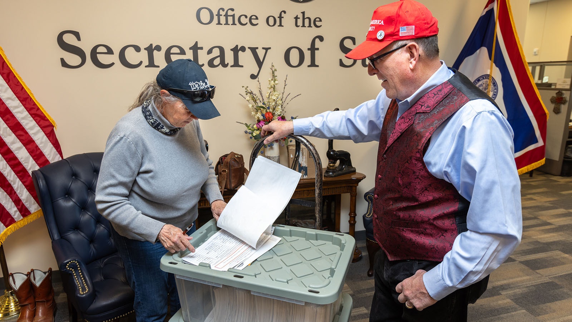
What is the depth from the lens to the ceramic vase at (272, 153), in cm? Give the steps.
Opposite edges: (277, 142), (277, 163)
True span parallel to the image plane ≈ 15.8 cm
Span in the image = 163 - 142 = 21 px
Focal length ≈ 360 px
Depth = focal length × true span / span in the image = 360 × 15.8 / 21 = 270.9 cm
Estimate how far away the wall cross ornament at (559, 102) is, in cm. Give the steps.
Opposite edges: (552, 111), (566, 97)
True span parallel to the image plane ≈ 27.8 cm
Span in the image = √((566 - 552)² + (111 - 97)²) = 20 px
Depth = focal length × true span / span in the image = 360 × 27.8 / 20 = 500.4 cm
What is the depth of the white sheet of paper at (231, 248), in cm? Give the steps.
Opposite edges: (182, 259), (280, 238)
True span parallel to the image plane ≈ 31.8 cm
Span in the image = √((280 - 182)² + (259 - 238)²) = 100 px
Depth = focal length × true span / span in the image = 360 × 31.8 / 100 = 114.5 cm
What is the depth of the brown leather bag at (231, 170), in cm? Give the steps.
Opposite edges: (224, 154), (237, 188)
True span parallel to the image plane ≈ 25.4 cm
Span in the image = √((237 - 224)² + (188 - 154)²) = 36 px
Depth = focal length × true span / span in the image = 360 × 25.4 / 36 = 254.0 cm
